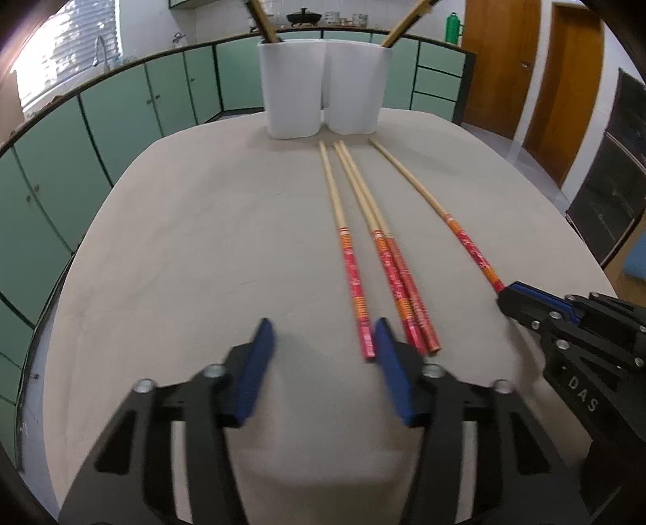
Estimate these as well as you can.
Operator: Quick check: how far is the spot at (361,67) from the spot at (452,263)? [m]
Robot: 0.225 m
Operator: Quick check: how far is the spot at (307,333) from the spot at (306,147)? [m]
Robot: 0.211 m
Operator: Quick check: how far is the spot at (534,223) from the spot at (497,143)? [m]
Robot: 2.404 m
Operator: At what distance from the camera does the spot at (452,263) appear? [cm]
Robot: 15.5 cm
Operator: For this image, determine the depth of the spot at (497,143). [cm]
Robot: 175.0 cm
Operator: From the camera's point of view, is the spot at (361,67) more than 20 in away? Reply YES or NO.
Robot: NO
